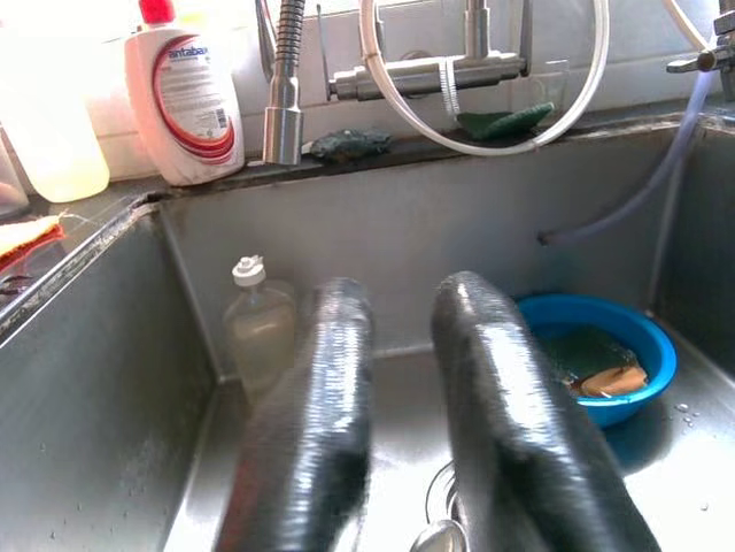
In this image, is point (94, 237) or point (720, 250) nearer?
point (94, 237)

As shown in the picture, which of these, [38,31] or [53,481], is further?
[38,31]

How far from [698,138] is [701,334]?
0.623 feet

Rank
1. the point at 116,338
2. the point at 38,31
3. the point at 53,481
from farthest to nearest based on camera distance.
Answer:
the point at 38,31 > the point at 116,338 > the point at 53,481

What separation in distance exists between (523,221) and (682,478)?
0.844 ft

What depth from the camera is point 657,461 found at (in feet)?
1.217

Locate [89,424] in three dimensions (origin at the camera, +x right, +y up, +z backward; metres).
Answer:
(-0.174, -0.094, -0.281)

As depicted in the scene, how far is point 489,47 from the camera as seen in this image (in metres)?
0.419

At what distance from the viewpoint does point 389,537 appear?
0.347m

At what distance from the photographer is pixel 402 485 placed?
1.260 ft

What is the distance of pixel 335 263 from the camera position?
468mm

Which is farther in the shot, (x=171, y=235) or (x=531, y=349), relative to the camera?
(x=171, y=235)

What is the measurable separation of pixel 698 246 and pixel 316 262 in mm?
373

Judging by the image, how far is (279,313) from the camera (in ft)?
1.391

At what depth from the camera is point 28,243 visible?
13.17 inches

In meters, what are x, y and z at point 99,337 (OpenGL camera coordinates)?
(-0.182, -0.043, -0.305)

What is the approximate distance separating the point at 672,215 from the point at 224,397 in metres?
0.502

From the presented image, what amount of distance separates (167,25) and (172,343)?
0.273m

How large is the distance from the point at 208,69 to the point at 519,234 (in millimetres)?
336

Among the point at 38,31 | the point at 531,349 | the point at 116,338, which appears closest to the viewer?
the point at 531,349

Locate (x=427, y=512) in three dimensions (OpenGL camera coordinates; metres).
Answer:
(0.045, -0.189, -0.359)

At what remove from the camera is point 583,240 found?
483mm

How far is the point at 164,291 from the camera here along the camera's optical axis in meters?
0.413
